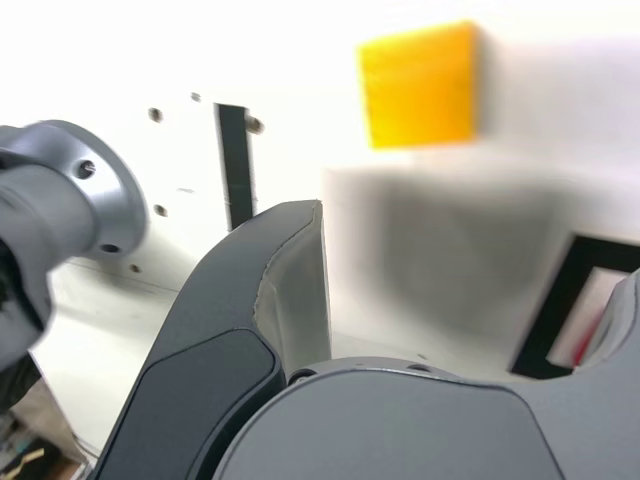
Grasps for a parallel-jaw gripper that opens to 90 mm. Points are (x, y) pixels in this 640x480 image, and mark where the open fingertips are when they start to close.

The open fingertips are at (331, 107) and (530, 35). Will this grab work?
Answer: Yes

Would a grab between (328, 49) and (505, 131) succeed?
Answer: Yes

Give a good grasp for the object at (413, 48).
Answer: [[351, 94], [502, 69]]

